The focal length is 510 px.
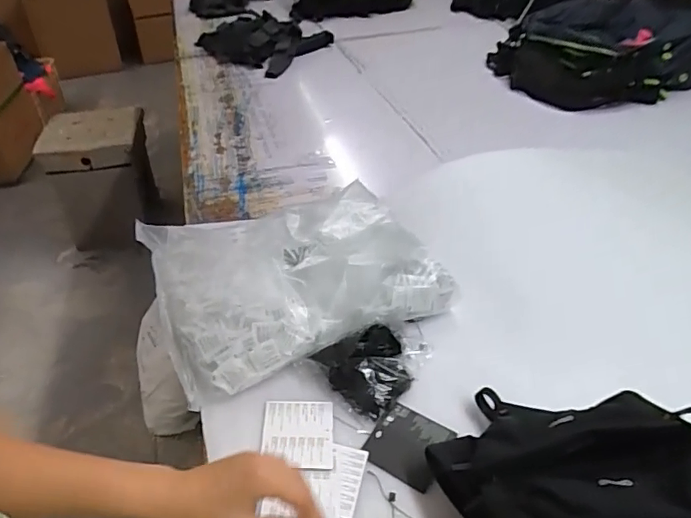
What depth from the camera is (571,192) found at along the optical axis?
1.178 metres

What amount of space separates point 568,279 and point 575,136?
0.670 meters

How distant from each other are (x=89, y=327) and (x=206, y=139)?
1.008 metres

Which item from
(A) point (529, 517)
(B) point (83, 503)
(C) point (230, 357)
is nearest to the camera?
(B) point (83, 503)

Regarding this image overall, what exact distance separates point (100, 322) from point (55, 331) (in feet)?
0.776

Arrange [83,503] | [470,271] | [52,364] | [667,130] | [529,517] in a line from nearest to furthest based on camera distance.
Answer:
[83,503] → [529,517] → [470,271] → [667,130] → [52,364]

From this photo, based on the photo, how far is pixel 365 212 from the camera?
94.7cm

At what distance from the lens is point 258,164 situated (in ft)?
4.047

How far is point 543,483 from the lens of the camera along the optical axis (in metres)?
0.480

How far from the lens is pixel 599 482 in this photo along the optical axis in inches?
19.29

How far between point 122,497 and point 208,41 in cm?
195.6

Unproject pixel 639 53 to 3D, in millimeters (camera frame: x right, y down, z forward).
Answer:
(840, -593, 1642)

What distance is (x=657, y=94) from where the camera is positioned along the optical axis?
5.293 ft

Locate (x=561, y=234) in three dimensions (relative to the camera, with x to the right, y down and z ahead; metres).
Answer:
(0.458, -0.049, 1.172)

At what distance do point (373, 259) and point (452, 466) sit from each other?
31.2 cm

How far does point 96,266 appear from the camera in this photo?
203.4cm

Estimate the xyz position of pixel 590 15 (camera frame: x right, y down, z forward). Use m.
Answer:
(0.873, -0.883, 2.039)

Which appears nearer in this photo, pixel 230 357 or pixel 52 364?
pixel 230 357

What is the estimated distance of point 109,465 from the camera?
386 millimetres

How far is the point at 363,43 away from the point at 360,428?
1988 mm

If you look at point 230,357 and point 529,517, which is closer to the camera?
point 529,517

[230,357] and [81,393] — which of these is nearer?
[230,357]

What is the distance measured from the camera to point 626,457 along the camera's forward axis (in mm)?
502
